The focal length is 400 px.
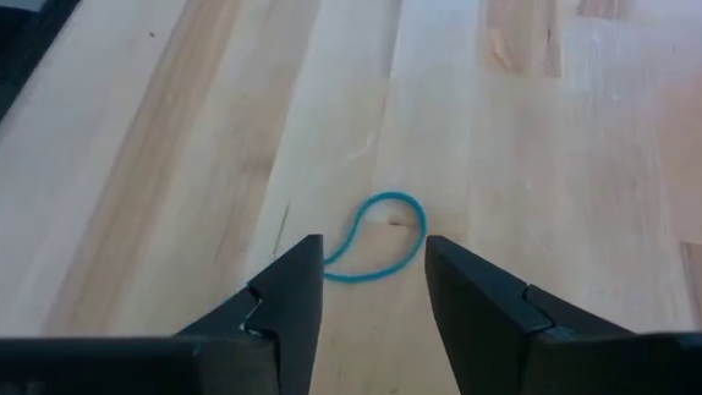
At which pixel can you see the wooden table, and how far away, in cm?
[543, 154], 18.5 cm

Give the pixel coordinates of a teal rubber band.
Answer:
(377, 236)

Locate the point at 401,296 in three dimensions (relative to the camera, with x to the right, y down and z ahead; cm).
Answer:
(2.0, 3.9, 15.9)

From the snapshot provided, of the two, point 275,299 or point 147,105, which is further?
point 147,105

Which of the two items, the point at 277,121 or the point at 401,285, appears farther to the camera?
the point at 277,121

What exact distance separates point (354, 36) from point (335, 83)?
3.4 centimetres

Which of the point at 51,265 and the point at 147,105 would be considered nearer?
the point at 51,265

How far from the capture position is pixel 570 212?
0.567 feet

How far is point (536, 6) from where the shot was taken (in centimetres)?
22.4

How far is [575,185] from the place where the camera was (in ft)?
0.58

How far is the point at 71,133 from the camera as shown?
19.0 cm

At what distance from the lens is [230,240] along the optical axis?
0.552ft

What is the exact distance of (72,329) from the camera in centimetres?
15.4

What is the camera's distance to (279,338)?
5.8 cm

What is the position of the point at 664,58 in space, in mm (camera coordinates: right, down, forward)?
(165, -73, 208)

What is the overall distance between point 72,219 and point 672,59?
304 mm

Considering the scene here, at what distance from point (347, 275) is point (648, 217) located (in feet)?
0.43

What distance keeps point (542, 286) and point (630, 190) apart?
0.210 feet

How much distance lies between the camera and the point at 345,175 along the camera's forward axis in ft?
0.59
